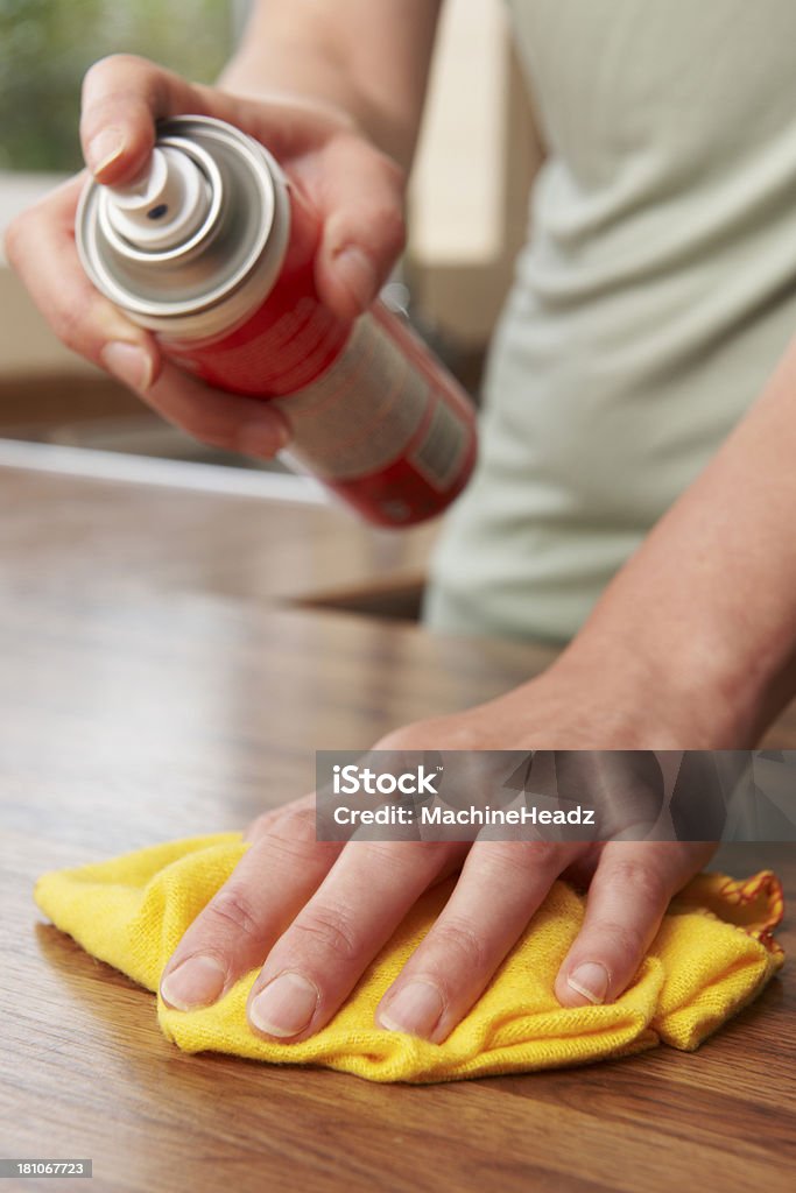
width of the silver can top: 60 millimetres
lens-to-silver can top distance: 591 millimetres
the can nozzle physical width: 28 millimetres
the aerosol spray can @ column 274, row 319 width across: 53 millimetres
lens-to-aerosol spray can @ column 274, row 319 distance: 617 millimetres
